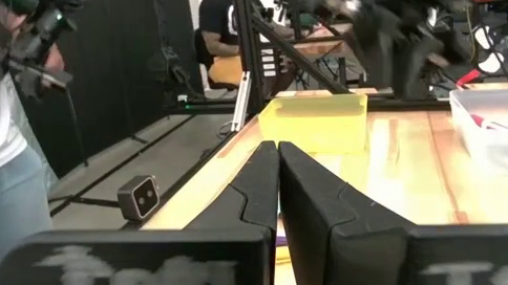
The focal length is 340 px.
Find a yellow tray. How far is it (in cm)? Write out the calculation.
Position in the image: (318, 123)
Edges: (259, 124), (365, 124)
Size in pixels = 365 − 259 = 106 px
Actual size ≈ 17.7 cm
Depth = focal length × actual size / size in pixels = 340 × 17.7 / 106 = 56.8 cm
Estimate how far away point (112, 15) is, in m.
2.740
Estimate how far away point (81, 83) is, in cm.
249.5
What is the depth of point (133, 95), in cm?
294.3
